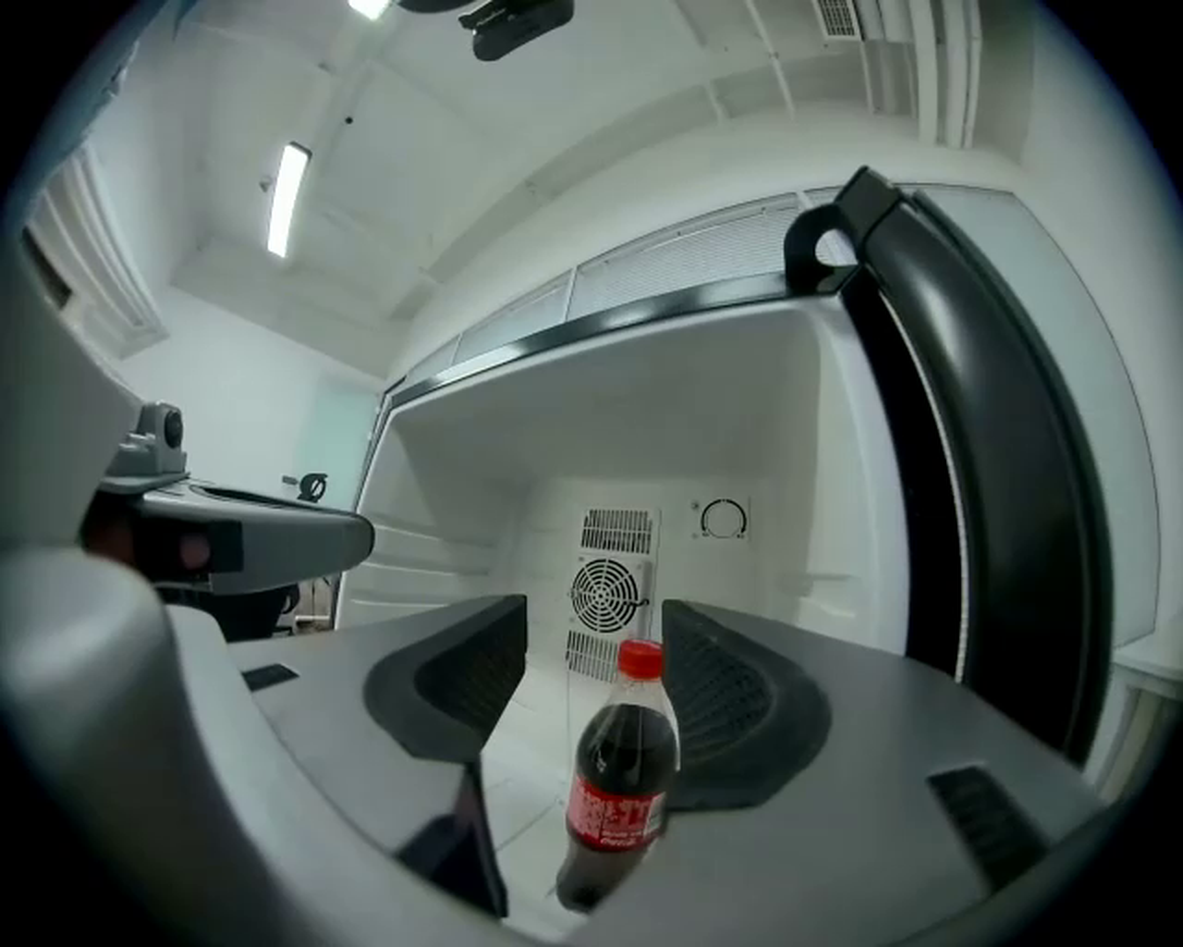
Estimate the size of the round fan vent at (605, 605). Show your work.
Actual size ≈ 8.3 cm
Opposite edges: (597, 559), (611, 632)
Apparent size = √((611 − 597)² + (632 − 559)²) = 74 px
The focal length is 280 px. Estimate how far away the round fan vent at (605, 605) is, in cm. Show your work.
Depth = focal length × actual size / apparent size = 280 × 8.3 / 74 = 31.4 cm
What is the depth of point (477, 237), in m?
2.032
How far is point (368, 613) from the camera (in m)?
0.219
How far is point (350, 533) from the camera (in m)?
0.105
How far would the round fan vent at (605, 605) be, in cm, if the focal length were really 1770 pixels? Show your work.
Depth = focal length × actual size / apparent size = 1770 × 8.3 / 74 = 198.5 cm
